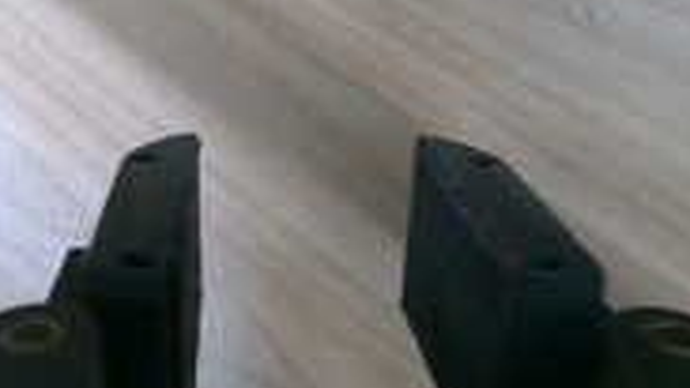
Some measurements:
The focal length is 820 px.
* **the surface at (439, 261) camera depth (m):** 0.095
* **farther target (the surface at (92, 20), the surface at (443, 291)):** surface at (92, 20)
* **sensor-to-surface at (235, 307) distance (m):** 0.144
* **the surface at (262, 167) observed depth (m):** 0.142
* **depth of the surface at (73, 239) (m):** 0.142
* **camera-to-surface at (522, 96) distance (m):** 0.142
